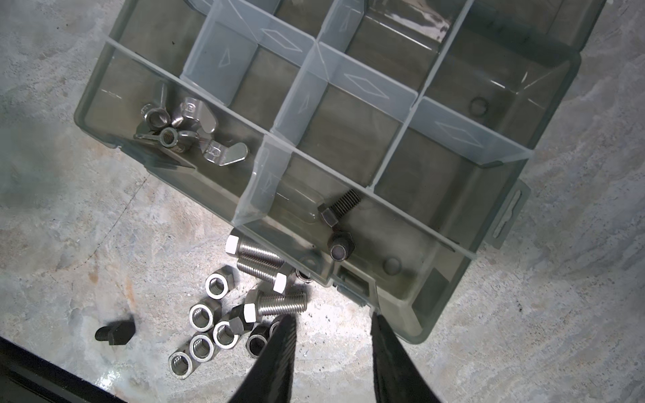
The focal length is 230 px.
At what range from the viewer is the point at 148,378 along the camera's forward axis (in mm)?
220

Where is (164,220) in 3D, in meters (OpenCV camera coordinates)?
(-0.160, 0.020, 0.218)

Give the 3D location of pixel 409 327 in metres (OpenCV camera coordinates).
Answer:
(0.055, 0.083, 0.157)

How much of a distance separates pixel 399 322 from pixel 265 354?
115 mm

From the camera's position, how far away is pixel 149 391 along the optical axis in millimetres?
220

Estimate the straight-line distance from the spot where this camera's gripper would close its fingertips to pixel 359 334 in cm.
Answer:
12.3

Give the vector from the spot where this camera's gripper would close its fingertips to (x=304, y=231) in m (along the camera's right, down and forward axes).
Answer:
(-0.022, -0.023, 0.107)

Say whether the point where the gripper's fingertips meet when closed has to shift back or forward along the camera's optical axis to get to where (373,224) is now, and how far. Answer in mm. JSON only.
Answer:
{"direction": "forward", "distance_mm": 101}

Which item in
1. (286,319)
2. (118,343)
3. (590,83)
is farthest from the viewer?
(118,343)

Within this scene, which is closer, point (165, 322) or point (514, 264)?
point (514, 264)

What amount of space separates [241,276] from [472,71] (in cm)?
25.8

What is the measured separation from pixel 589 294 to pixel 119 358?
0.421m

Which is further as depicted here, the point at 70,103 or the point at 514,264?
the point at 70,103

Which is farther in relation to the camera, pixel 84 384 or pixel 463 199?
pixel 84 384

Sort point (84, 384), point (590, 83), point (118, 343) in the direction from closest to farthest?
point (590, 83) → point (118, 343) → point (84, 384)

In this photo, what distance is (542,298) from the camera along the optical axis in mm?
182

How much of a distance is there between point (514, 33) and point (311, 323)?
0.248 m

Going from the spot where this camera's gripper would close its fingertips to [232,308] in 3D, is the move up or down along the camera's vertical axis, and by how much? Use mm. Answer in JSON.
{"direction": "down", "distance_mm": 40}

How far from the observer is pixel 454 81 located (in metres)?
0.186

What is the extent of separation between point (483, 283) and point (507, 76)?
0.158 m

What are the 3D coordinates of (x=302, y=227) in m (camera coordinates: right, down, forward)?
(-0.024, 0.024, 0.202)

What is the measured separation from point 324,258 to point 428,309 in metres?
0.086

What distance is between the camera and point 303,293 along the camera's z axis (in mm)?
196

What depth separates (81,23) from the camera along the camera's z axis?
0.228 metres

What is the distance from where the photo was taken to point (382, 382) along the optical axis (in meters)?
0.074

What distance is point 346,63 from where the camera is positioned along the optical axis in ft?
0.481

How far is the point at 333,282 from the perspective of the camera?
0.496 ft
